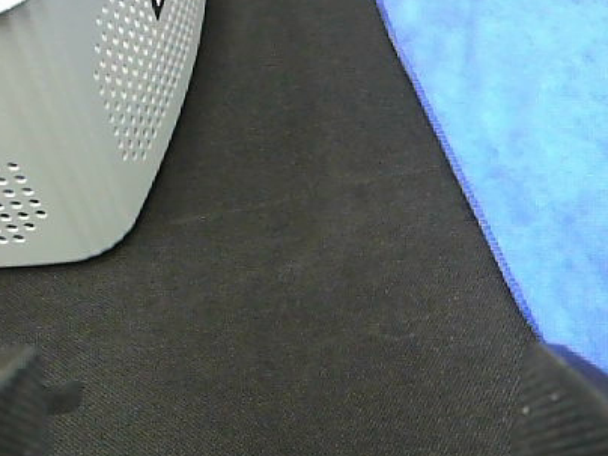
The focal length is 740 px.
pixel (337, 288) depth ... 0.43 meters.
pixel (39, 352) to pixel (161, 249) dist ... 0.09 meters.
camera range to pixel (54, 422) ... 0.39 meters.
